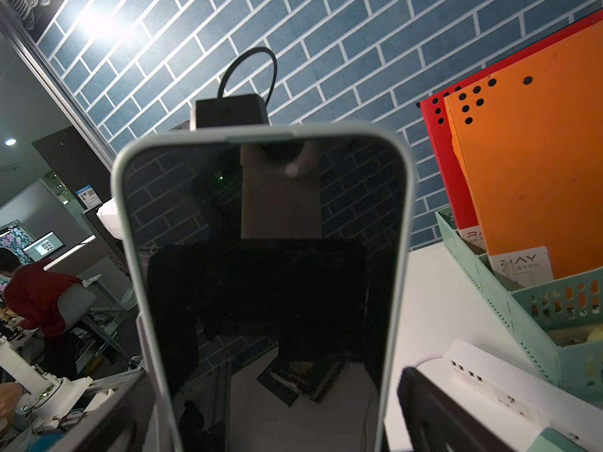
EE-frame delta to the white power strip (inches) = right 11, then down 7, then forward 4
